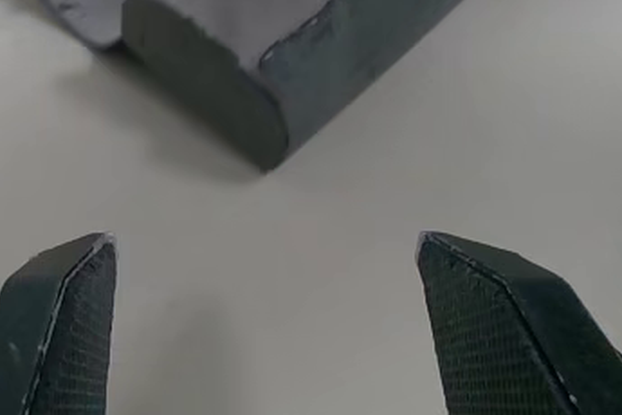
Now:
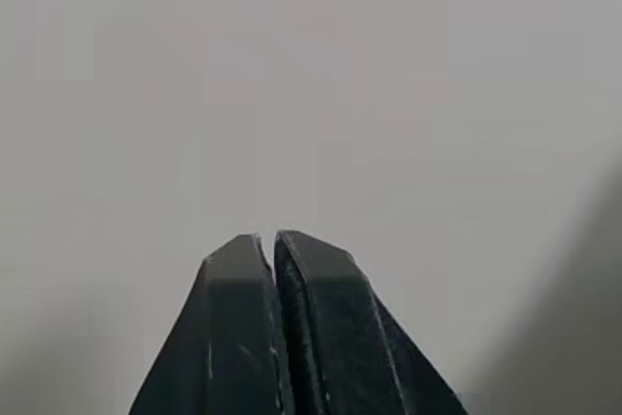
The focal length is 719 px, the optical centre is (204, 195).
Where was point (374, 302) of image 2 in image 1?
on the gripper
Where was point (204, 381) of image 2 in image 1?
on the gripper
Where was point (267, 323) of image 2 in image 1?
on the gripper
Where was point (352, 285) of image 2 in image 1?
on the gripper
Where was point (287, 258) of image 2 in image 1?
on the gripper
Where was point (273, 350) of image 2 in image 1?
on the gripper
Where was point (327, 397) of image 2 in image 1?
on the gripper
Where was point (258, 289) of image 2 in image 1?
on the gripper
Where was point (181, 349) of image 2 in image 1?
on the gripper
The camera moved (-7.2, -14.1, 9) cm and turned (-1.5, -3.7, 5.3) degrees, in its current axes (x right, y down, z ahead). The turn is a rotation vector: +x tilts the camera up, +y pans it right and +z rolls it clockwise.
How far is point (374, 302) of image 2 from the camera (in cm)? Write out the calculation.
Same point in image 1: it moves with the camera, so can't triangulate
Depth by eye ~ 7.5 cm
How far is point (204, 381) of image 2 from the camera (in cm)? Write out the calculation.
Same point in image 1: it moves with the camera, so can't triangulate
Depth by eye ~ 6.6 cm
